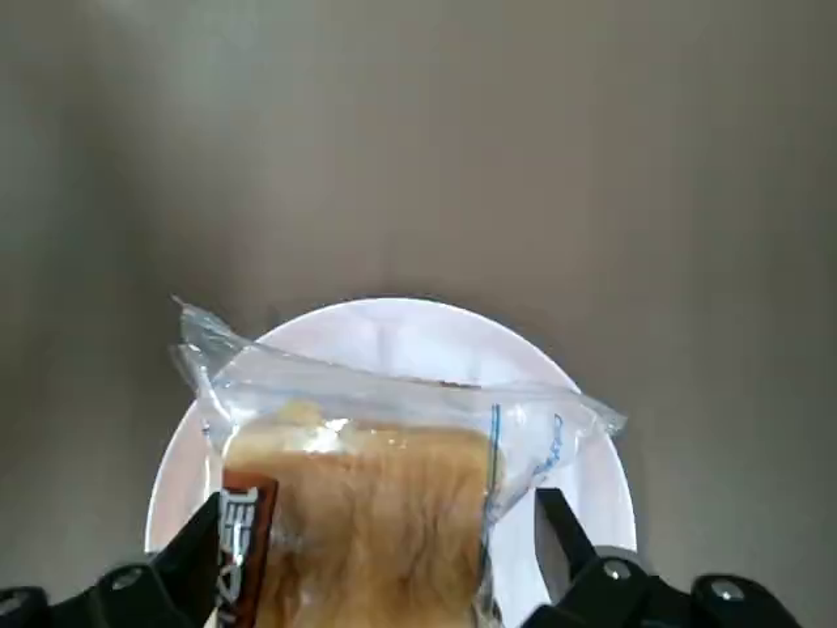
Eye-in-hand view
1. How far are the tips of the gripper jaws from the white plate at x=406, y=340?
(a) 3.6 centimetres (b) 7.0 centimetres (c) 1.8 centimetres
b
